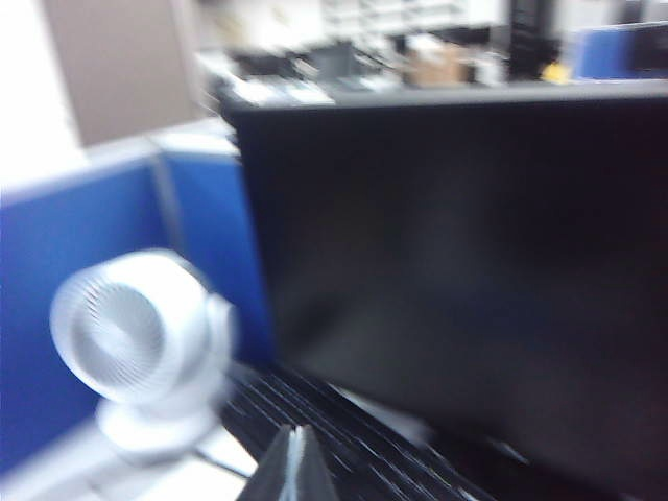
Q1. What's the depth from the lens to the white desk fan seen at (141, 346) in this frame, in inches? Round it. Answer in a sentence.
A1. I'd estimate 27 inches.

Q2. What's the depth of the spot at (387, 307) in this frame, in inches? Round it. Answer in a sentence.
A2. I'd estimate 19 inches.

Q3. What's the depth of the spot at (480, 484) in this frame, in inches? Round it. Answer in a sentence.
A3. I'd estimate 22 inches.

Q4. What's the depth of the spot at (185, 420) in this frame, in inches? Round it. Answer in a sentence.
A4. I'd estimate 30 inches.

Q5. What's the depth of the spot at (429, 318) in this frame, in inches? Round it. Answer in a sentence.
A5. I'd estimate 18 inches.

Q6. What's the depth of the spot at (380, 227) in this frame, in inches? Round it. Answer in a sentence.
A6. I'd estimate 18 inches.

